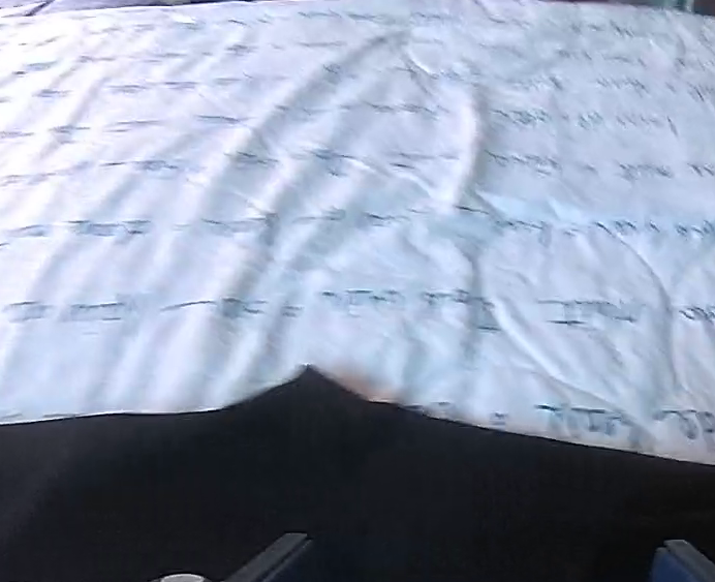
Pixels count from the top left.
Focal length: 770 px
Which is closer to the camera if you compare the surface at (155, 13) and the surface at (679, 448)? surface at (679, 448)
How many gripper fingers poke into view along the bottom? Two gripper fingers are visible along the bottom.
What depth does the camera see the surface at (130, 552) at (metres)? 0.228
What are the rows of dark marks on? They are on the wrinkled, pale cloth.
Relative to the point at (94, 511), how far back does the white bedspread at (400, 214) sit (metres)? 0.138
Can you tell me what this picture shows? A wrinkled, pale cloth with rows of dark, writing-like marks is spread out behind a black area, with the tips of a gripper at the bottom edge.
